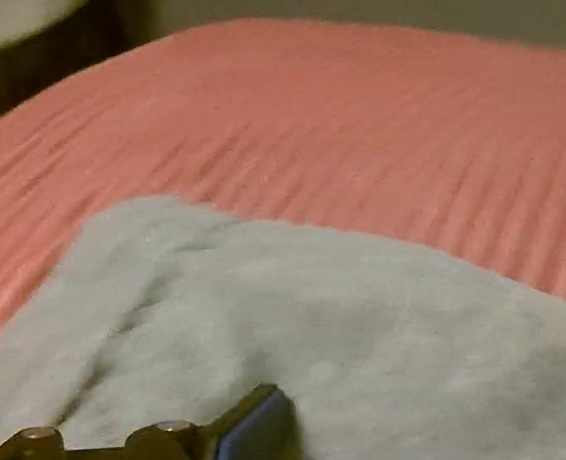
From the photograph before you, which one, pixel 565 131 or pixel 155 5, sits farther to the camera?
pixel 155 5

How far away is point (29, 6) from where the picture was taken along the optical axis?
1006 mm

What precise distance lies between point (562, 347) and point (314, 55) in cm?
30.4

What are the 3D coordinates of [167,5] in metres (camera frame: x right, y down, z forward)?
(-0.268, -0.479, 1.276)

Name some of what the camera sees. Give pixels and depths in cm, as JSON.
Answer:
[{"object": "pink ribbed bedspread", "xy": [506, 162], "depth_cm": 28.2}]

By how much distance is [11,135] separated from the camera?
424 mm

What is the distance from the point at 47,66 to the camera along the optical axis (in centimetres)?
148.0

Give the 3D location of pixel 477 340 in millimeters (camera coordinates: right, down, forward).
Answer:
(52, 30, 159)

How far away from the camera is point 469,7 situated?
0.95 meters

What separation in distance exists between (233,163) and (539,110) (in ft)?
0.55

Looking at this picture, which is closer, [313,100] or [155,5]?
[313,100]

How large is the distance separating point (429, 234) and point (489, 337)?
0.10 m

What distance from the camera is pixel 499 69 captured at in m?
0.35

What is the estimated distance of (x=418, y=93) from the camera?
346mm

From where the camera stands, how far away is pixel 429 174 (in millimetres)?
288

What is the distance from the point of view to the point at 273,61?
1.360 ft

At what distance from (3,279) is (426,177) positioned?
0.713ft
